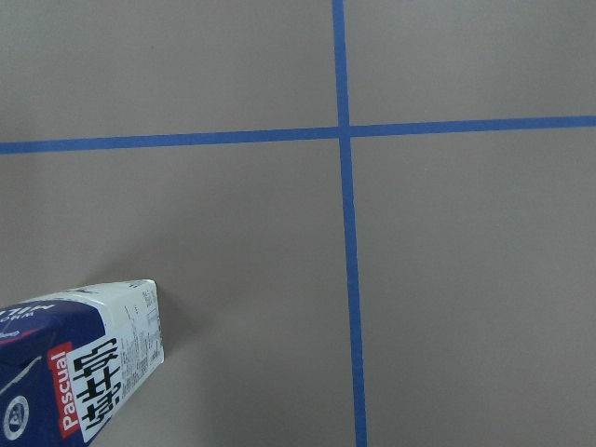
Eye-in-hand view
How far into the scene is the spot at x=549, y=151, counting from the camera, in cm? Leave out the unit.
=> 38.8
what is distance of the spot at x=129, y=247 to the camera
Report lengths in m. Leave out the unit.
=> 0.375
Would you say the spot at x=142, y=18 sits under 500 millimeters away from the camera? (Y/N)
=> Y.
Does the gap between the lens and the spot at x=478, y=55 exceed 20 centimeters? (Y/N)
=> Y.
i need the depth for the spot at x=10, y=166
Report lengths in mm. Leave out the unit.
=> 372
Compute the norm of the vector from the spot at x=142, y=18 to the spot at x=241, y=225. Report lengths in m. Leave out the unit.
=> 0.201
